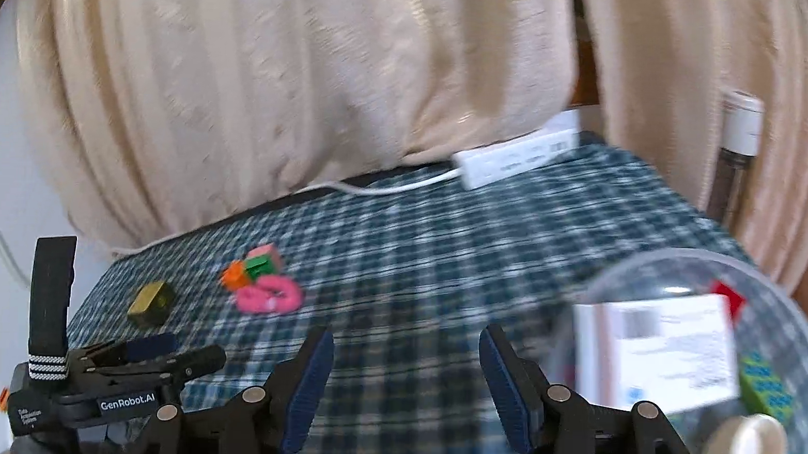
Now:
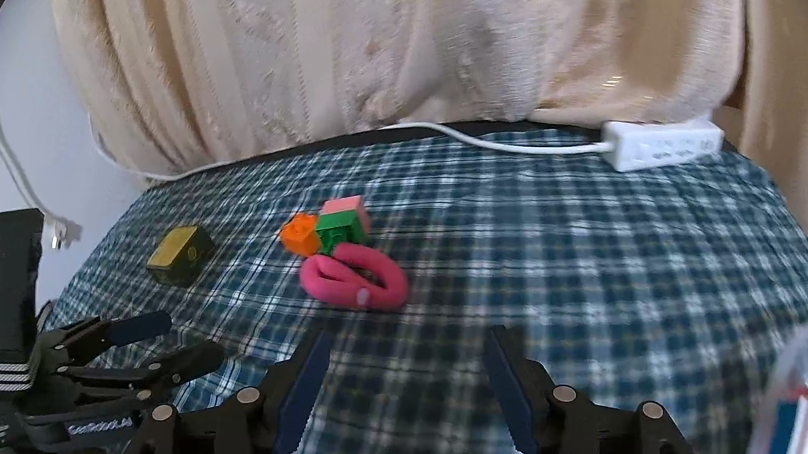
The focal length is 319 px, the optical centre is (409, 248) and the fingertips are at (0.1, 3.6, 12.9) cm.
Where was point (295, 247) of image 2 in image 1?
[233, 285]
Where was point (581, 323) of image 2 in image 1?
[414, 298]
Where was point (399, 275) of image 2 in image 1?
[294, 288]
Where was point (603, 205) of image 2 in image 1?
[450, 217]
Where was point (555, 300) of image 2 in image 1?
[397, 288]
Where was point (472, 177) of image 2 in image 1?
[355, 218]
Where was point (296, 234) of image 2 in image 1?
[232, 276]
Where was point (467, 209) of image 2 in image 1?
[347, 241]
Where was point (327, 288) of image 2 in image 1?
[251, 303]
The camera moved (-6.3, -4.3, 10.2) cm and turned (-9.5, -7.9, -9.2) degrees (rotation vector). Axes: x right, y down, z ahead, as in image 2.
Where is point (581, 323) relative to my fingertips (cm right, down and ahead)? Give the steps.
In image 1: (414, 298)
Lens distortion: too large to triangulate
Depth by eye: about 16.5 cm
Right of the camera: about 10.2 cm
Down from the camera: about 4.4 cm
Offset = (right, down, depth) - fingertips = (10.2, 4.4, 16.5) - (0.1, 3.6, 12.9) = (10.1, 0.8, 3.6) cm
Would closing now pinch that exact spot? no
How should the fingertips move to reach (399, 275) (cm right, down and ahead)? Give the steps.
In image 1: (294, 288)
Lens distortion: too large to triangulate
Depth by eye: about 20.3 cm
Right of the camera = (x - centre x) * depth / focal length = (399 - 409) * 20.3 / 319 = -0.6 cm
Down from the camera = (y - centre y) * depth / focal length = (275 - 248) * 20.3 / 319 = 1.7 cm
Offset = (right, down, depth) - fingertips = (-0.6, 1.7, 20.3) - (0.1, 3.6, 12.9) = (-0.7, -1.9, 7.4) cm
Would closing now pinch that exact spot? no
